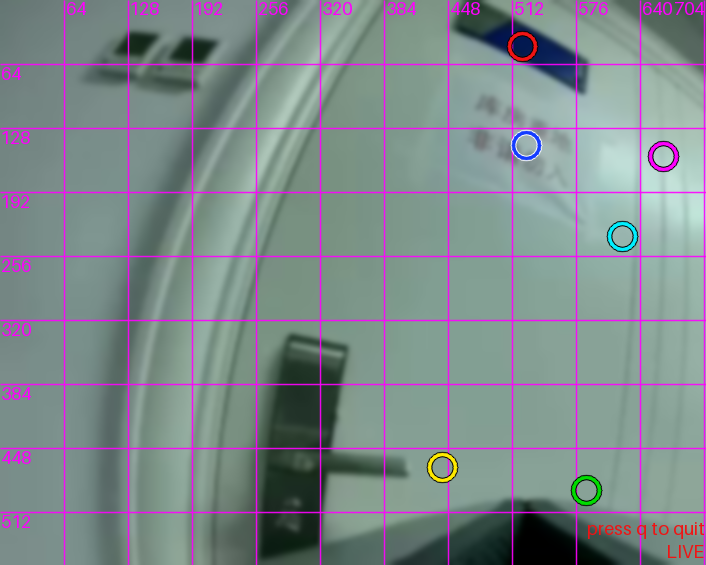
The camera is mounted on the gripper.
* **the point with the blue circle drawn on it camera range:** 0.520 m
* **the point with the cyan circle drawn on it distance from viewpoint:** 0.483 m
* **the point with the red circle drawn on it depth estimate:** 0.576 m
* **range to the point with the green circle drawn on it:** 0.384 m
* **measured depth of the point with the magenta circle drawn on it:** 0.529 m
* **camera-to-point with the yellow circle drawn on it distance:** 0.408 m
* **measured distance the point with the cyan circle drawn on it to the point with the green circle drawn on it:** 0.455 m
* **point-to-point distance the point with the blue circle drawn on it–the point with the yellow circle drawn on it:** 0.530 m
